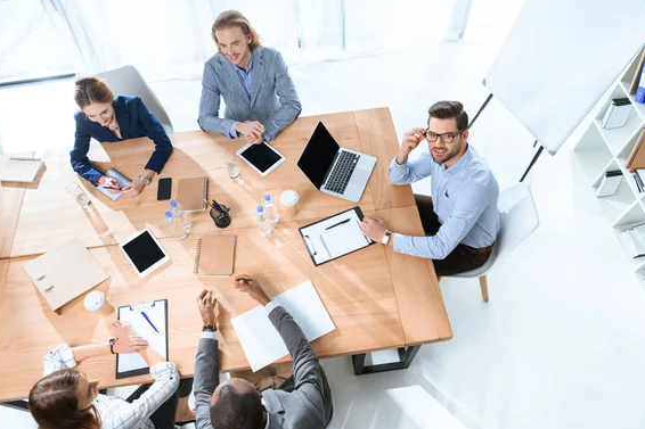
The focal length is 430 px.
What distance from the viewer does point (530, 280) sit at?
2611 mm

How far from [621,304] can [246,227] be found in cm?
220

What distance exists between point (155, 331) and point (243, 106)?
55.7 inches

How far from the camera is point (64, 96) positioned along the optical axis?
3.83 meters

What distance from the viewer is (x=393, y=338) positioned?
1.69 metres

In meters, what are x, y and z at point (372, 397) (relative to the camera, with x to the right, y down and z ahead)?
(0.26, 0.98, 2.29)

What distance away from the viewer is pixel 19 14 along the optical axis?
13.9 feet

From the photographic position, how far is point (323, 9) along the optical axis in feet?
11.8

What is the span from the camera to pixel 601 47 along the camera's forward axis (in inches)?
86.8

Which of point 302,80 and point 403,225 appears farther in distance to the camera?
point 302,80

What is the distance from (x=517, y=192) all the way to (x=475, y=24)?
246 centimetres

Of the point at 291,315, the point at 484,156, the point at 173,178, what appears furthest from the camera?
the point at 484,156

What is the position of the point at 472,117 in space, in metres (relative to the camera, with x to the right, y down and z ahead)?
(1.18, -0.76, 3.38)

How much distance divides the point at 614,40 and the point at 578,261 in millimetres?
1269

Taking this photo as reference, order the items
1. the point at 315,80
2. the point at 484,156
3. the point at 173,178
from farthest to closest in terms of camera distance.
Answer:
1. the point at 315,80
2. the point at 484,156
3. the point at 173,178

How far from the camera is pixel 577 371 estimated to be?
2311 millimetres

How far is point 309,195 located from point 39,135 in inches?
110

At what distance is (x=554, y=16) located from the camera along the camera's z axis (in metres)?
2.39

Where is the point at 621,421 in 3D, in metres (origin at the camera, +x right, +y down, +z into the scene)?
(1.52, 1.05, 2.17)

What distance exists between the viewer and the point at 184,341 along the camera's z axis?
1.74 meters

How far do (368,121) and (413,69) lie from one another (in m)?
1.71

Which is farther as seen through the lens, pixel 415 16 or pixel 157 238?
pixel 415 16

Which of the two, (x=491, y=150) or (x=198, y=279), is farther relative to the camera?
(x=491, y=150)
